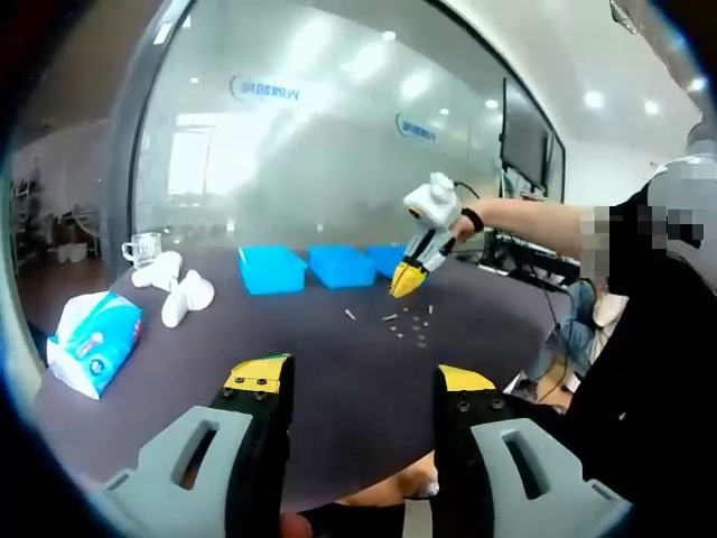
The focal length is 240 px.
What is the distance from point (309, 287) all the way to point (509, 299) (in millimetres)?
531

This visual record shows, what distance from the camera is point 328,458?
142mm

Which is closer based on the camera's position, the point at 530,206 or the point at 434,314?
the point at 530,206

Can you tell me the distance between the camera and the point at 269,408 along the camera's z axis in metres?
0.066

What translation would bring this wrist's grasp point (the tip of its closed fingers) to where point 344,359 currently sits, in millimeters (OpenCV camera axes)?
(-25, 74, 166)

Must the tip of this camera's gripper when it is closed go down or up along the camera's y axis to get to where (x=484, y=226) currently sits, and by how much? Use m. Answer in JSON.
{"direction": "up", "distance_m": 0.119}

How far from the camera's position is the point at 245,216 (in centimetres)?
66.7

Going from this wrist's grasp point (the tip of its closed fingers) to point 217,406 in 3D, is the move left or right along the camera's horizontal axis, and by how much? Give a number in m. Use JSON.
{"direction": "left", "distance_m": 0.050}

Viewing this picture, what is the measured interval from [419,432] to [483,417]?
0.519 feet

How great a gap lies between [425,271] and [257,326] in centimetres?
28.8

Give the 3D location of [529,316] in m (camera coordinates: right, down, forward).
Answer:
(0.392, 0.127, 0.460)

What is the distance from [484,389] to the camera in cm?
7.7

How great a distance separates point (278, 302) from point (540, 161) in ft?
4.410

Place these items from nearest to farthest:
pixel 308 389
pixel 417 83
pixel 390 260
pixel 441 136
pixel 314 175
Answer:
pixel 308 389
pixel 390 260
pixel 314 175
pixel 417 83
pixel 441 136

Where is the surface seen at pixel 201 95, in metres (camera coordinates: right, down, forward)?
(-0.519, -0.529, 0.468)

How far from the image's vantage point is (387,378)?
0.852ft

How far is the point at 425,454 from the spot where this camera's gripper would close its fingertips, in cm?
12.9

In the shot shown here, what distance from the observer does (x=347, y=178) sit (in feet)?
2.640

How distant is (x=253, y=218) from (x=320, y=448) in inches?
26.91

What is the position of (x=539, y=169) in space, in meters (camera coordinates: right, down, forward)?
(0.911, -0.490, 0.924)

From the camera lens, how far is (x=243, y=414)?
60mm

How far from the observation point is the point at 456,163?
105.2cm

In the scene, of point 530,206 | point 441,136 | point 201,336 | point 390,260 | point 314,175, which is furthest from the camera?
point 441,136

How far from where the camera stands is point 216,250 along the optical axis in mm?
641

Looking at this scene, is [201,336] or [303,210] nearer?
[201,336]

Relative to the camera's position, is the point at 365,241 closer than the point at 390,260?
No

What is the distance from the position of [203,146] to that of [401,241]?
2.749ft
